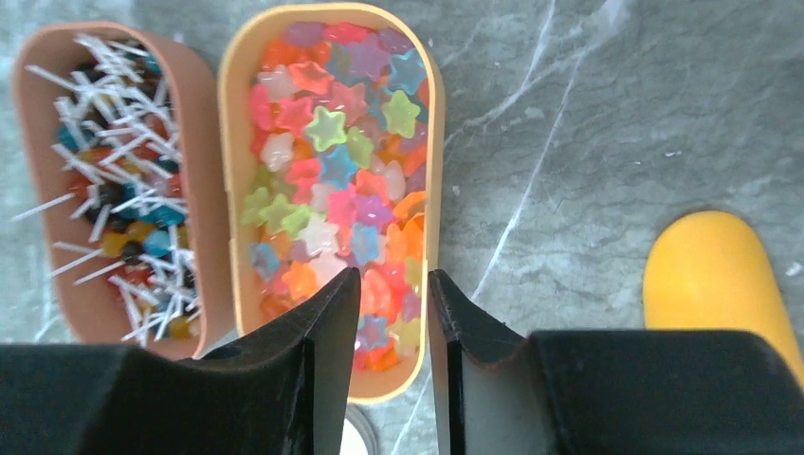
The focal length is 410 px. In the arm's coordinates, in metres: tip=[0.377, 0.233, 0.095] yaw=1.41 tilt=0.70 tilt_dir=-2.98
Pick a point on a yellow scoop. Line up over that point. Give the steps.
Yellow scoop: pixel (710, 289)
Going straight down, the gripper lands at: (424, 243)
Error right in the image ≈ 0.128 m
Error up in the image ≈ -0.017 m
Image right, in the arm's axes = (cos(yaw), sin(yaw)) = (cos(1.41), sin(1.41)) = (0.160, 0.987)
Image up, in the arm's axes = (-sin(yaw), cos(yaw)) = (-0.987, 0.160)
Move = error right × image right + error up × image up = 0.128 × (0.160, 0.987) + (-0.017) × (-0.987, 0.160) = (0.037, 0.124) m
Target = tip + move = (0.377, 0.233) + (0.037, 0.124) = (0.414, 0.357) m
Length of the move = √(0.037² + 0.124²) = 0.129 m
Already lined up (within 0.02 m)? 0.129 ≥ 0.02, so no
